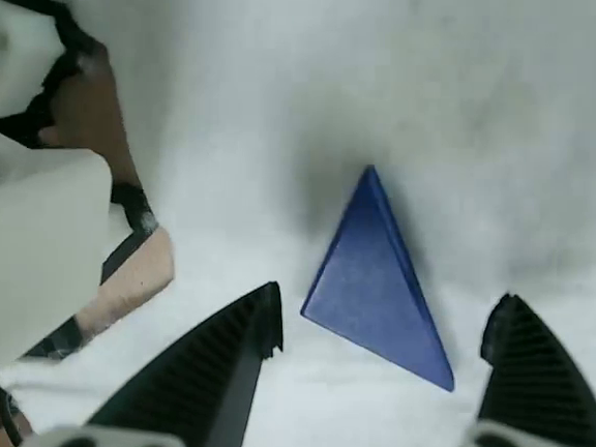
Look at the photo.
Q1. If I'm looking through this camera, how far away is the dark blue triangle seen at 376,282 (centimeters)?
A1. 15 cm from the camera.

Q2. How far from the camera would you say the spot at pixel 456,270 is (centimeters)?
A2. Around 15 cm.

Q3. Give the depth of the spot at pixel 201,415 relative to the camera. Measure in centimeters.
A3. Depth: 8 cm.

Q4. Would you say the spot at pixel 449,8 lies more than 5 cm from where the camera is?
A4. Yes.

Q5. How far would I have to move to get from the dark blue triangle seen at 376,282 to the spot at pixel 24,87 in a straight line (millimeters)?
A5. Around 117 mm, point to point.

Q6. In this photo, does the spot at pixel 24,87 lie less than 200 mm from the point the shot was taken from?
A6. Yes.

